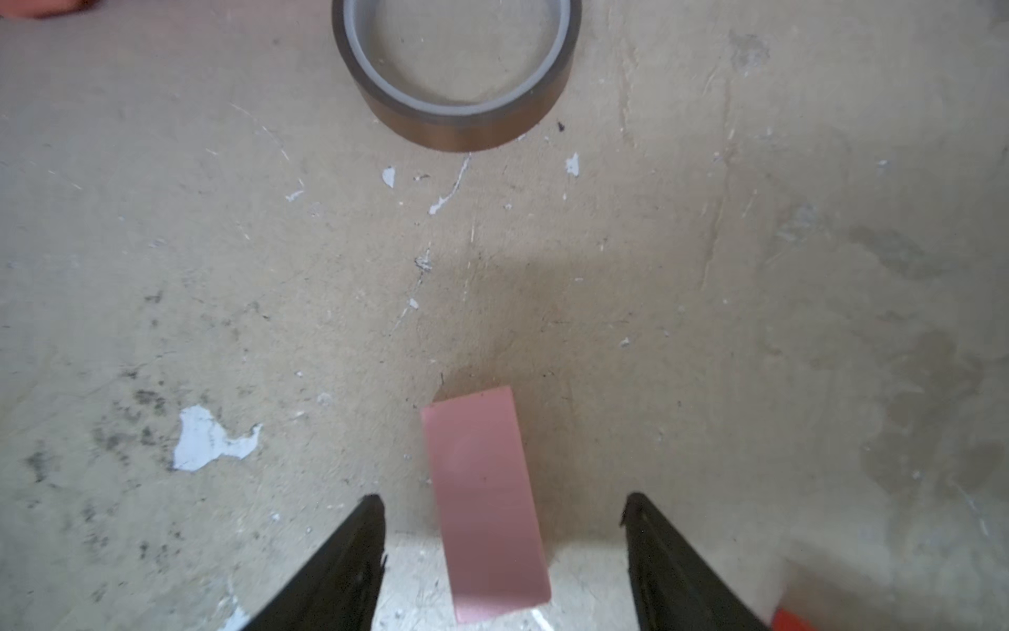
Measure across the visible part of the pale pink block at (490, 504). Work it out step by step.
Real size ~ 2.9 cm
Opposite edges: (439, 514), (532, 496)
Apparent size = sqrt((532 - 439)**2 + (514 - 496)**2) = 95 px
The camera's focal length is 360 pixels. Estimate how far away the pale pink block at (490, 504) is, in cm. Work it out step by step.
Depth = focal length * real size / apparent size = 360 * 2.9 / 95 = 11.0 cm
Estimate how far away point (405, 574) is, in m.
0.120
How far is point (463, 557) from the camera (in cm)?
10.8
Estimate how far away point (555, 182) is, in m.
0.138
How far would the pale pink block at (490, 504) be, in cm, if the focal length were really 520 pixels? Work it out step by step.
Depth = focal length * real size / apparent size = 520 * 2.9 / 95 = 15.9 cm
